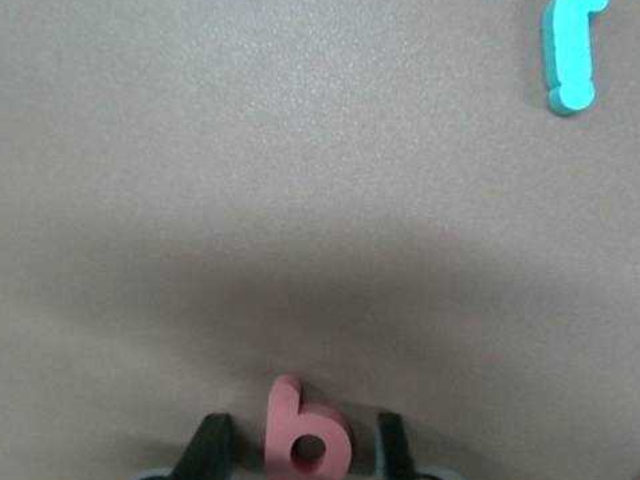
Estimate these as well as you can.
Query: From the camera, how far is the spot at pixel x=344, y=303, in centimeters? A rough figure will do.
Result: About 15 cm
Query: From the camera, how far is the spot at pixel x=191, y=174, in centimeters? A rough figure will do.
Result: About 15 cm
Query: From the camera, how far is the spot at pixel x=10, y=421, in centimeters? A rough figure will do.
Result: About 15 cm
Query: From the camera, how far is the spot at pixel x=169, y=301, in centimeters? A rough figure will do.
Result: About 15 cm
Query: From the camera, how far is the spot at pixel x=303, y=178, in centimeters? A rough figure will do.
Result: About 15 cm
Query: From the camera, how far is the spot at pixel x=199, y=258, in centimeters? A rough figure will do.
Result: About 15 cm
